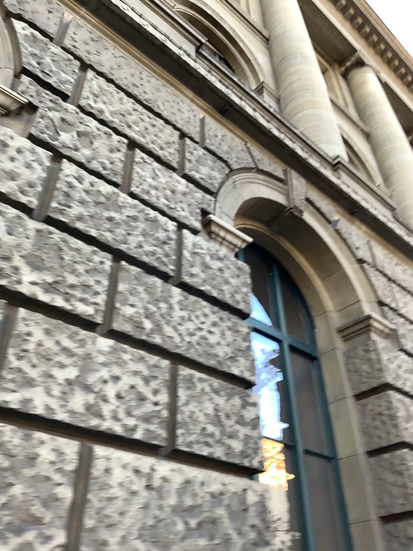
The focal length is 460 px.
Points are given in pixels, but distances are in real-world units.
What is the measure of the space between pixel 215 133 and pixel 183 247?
5.33 feet

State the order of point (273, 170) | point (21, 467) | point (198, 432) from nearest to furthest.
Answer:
point (21, 467) → point (198, 432) → point (273, 170)

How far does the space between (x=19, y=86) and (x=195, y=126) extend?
1.67 m

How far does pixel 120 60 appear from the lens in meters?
3.68

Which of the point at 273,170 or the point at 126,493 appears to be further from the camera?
the point at 273,170

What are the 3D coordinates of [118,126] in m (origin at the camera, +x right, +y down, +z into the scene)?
(-0.61, -1.00, 3.22)

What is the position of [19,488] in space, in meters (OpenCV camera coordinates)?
(-0.68, 0.80, 1.69)

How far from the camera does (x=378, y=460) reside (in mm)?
3783

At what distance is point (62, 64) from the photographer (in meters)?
3.11

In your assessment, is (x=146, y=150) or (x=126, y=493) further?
(x=146, y=150)

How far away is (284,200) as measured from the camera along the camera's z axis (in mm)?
4699

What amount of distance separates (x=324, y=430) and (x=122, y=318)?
2.92 m

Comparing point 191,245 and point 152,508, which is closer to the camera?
point 152,508

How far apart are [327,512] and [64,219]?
11.3 ft

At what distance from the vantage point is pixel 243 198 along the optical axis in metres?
4.24

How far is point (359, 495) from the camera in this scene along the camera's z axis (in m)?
3.73

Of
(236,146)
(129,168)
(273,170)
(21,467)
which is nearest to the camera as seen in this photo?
(21,467)

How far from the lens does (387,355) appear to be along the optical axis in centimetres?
420

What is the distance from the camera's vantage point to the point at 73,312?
2225 mm

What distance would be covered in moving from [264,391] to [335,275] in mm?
1520

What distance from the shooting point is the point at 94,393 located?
208 centimetres

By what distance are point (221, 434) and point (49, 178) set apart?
1686mm

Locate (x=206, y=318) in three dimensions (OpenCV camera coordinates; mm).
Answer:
(5, 305, 2895)
